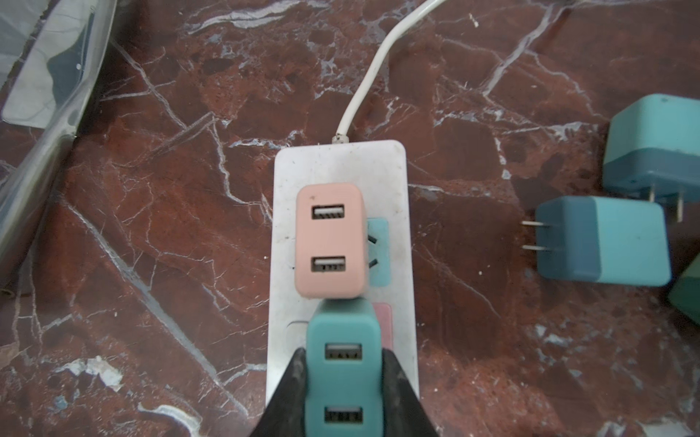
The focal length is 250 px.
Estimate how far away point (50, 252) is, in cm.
19.5
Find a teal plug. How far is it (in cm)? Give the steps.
Pixel: (343, 412)
Endpoints: (307, 367), (381, 367)
Apparent span = 381 - 307 = 74 px
Real span ~ 2.4 cm
Distance from the camera = focal length * real span / apparent span = 250 * 2.4 / 74 = 8.1 cm
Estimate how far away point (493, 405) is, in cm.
13.9
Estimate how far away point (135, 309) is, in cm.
17.7
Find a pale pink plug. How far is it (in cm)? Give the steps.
Pixel: (331, 270)
Endpoints: (295, 240), (367, 240)
Apparent span = 367 - 295 = 72 px
Real span ~ 2.6 cm
Distance from the camera = focal length * real span / apparent span = 250 * 2.6 / 72 = 9.0 cm
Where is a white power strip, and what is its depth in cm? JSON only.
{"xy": [368, 164], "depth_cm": 14.2}
